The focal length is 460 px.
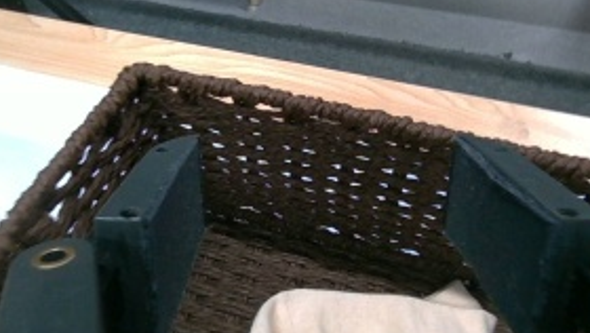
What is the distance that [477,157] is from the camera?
92mm

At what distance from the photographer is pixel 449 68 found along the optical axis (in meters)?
1.305

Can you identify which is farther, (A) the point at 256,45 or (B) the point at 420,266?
(A) the point at 256,45

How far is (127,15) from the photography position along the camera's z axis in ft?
4.878

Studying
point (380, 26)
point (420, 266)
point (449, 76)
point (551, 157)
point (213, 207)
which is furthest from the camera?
point (380, 26)

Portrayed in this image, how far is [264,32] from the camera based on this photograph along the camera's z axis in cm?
142.1

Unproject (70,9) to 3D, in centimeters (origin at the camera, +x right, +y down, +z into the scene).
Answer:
(-68.5, -48.0, 135.4)

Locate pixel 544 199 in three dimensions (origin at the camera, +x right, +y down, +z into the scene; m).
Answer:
(0.040, 0.005, 0.075)

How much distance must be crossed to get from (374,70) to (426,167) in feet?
3.761

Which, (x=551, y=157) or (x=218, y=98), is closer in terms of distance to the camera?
(x=551, y=157)

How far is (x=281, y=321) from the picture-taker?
0.241 metres

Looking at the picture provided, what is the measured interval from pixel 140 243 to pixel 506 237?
0.202ft

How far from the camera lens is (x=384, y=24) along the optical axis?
1430mm

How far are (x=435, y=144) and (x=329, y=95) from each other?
0.709 feet

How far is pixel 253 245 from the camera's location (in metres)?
0.284

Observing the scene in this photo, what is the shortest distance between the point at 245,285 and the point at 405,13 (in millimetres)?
1377

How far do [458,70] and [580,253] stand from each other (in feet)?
4.358

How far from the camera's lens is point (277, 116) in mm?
209

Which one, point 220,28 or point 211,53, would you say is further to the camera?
point 220,28

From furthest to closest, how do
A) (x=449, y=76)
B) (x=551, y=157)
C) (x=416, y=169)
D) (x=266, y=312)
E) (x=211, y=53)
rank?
(x=449, y=76) → (x=211, y=53) → (x=266, y=312) → (x=416, y=169) → (x=551, y=157)

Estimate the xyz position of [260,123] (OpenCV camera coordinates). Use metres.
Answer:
(-0.017, -0.021, 0.217)

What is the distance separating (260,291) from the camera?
0.266 meters

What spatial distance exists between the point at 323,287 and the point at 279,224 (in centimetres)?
4.8
